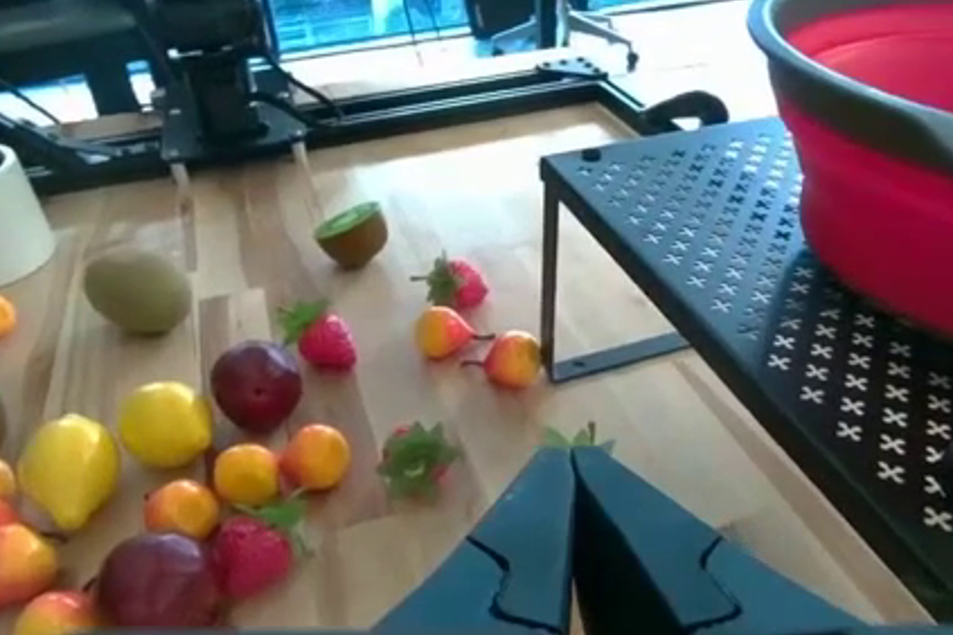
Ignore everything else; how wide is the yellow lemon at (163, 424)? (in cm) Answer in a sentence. The true width of the yellow lemon at (163, 424) is 4.5 centimeters.
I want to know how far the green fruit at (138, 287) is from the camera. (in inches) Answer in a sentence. The estimated depth of the green fruit at (138, 287) from the camera is 17.9 inches.
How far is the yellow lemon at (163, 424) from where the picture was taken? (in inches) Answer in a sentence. The range from the camera to the yellow lemon at (163, 424) is 14.2 inches.
